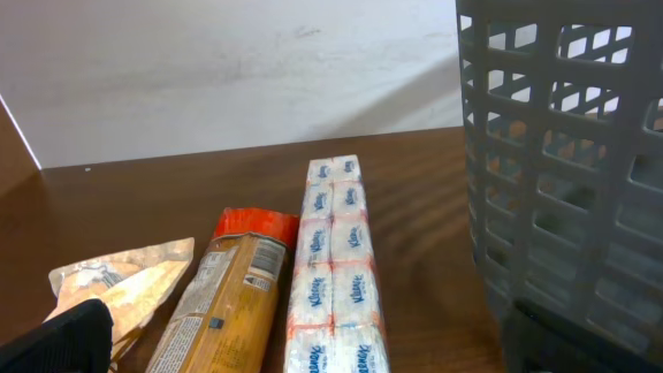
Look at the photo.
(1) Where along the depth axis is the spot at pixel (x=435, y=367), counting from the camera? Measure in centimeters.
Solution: Maybe 26.1 cm.
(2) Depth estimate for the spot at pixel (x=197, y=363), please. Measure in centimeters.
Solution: It's roughly 24.1 cm from the lens.
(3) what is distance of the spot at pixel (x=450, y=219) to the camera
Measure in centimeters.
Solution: It's roughly 40.6 cm from the lens.
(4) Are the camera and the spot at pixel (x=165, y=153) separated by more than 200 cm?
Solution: No
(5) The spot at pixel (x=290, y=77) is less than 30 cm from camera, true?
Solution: No
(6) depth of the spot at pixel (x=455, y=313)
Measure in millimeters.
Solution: It's 299 mm away.
